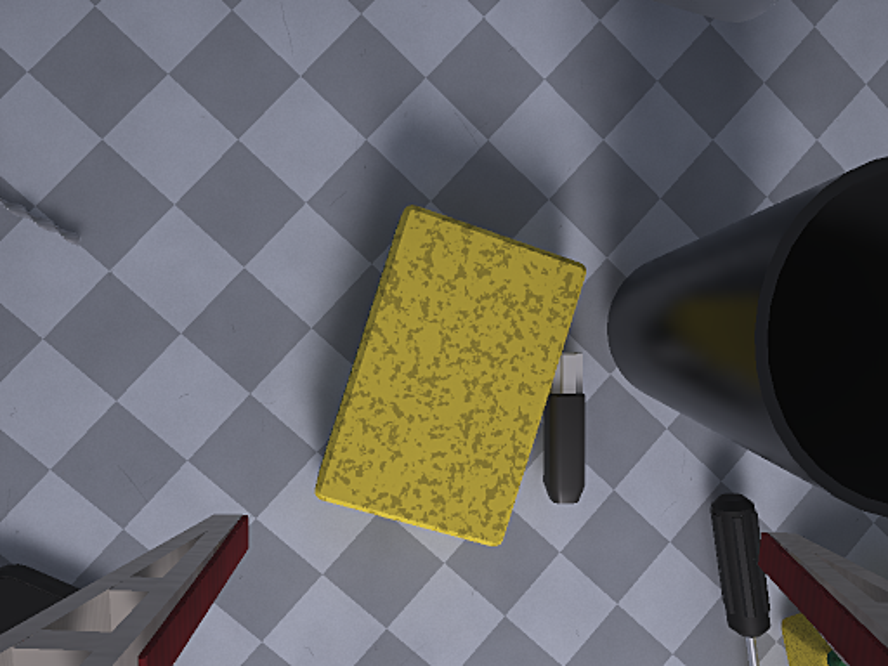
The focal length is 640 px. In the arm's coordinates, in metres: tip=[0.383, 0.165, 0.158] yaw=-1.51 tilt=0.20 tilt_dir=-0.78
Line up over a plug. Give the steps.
Plug: at (564, 432)
Going straight down, the gripper lands at: (428, 430)
Error right in the image ≈ 0.051 m
Error up in the image ≈ -0.002 m
Image right, in the arm's axes = (cos(yaw), sin(yaw)) = (cos(-1.51), sin(-1.51)) = (0.061, -0.998)
Image up, in the arm's axes = (-sin(yaw), cos(yaw)) = (0.998, 0.061)
Move = error right · image right + error up · image up = 0.051 · (0.061, -0.998) + (-0.002) · (0.998, 0.061) = (0.001, -0.051) m
Target = tip + move = (0.383, 0.165) + (0.001, -0.051) = (0.384, 0.114) m
Distance to move = √(0.001² + (-0.051)²) = 0.051 m
Already lined up (within 0.02 m)? 0.051 ≥ 0.02, so no
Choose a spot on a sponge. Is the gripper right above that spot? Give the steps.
Sponge: at (450, 378)
Going straight down, the gripper lands at: (428, 430)
Error right in the image ≈ 0.007 m
Error up in the image ≈ 0.018 m
Image right, in the arm's axes = (cos(yaw), sin(yaw)) = (cos(-1.51), sin(-1.51)) = (0.061, -0.998)
Image up, in the arm's axes = (-sin(yaw), cos(yaw)) = (0.998, 0.061)
Move = error right · image right + error up · image up = 0.007 · (0.061, -0.998) + 0.018 · (0.998, 0.061) = (0.018, -0.006) m
Target = tip + move = (0.383, 0.165) + (0.018, -0.006) = (0.401, 0.159) m
Distance to move = √(0.018² + (-0.006)²) = 0.019 m
Lined up (within 0.02 m)? 0.019 < 0.02, so yes
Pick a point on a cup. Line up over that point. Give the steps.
Cup: at (816, 333)
Going straight down, the gripper lands at: (428, 430)
Error right in the image ≈ 0.130 m
Error up in the image ≈ 0.036 m
Image right, in the arm's axes = (cos(yaw), sin(yaw)) = (cos(-1.51), sin(-1.51)) = (0.061, -0.998)
Image up, in the arm's axes = (-sin(yaw), cos(yaw)) = (0.998, 0.061)
Move = error right · image right + error up · image up = 0.130 · (0.061, -0.998) + 0.036 · (0.998, 0.061) = (0.044, -0.128) m
Target = tip + move = (0.383, 0.165) + (0.044, -0.128) = (0.427, 0.037) m
Distance to move = √(0.044² + (-0.128)²) = 0.135 m
Already lined up (within 0.02 m)? 0.135 ≥ 0.02, so no
